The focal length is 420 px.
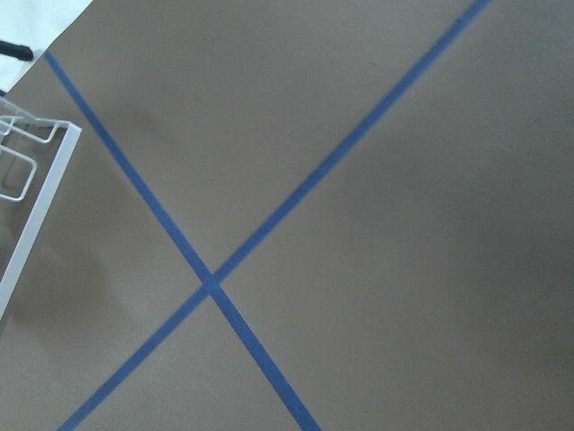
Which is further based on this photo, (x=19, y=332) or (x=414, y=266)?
(x=19, y=332)

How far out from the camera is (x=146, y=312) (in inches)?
12.76

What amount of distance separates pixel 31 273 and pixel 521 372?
401 mm

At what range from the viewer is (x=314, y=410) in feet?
0.831

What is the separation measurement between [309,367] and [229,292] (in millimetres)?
80

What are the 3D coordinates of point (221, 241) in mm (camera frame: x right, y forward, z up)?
(-50, 319, -18)

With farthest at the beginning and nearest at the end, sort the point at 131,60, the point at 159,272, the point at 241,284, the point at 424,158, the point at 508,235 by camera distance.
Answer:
1. the point at 131,60
2. the point at 159,272
3. the point at 241,284
4. the point at 424,158
5. the point at 508,235

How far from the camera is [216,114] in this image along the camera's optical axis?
0.364 m

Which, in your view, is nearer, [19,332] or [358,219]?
[358,219]

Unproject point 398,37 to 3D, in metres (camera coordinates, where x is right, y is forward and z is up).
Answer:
(0.084, 0.317, 0.137)

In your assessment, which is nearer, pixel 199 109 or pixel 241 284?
pixel 241 284

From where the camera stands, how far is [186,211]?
0.342 m

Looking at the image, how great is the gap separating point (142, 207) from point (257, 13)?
206 millimetres

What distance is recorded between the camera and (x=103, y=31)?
0.473m

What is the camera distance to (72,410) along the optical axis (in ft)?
1.052

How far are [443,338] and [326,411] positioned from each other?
82mm

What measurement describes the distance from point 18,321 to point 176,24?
0.322 metres

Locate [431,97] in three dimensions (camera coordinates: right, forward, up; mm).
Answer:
(100, 290, 84)

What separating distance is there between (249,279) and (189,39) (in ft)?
0.838

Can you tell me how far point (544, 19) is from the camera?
0.276m

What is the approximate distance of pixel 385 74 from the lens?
31.1cm

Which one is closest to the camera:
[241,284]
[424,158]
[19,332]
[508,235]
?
[508,235]

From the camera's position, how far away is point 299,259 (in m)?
0.290
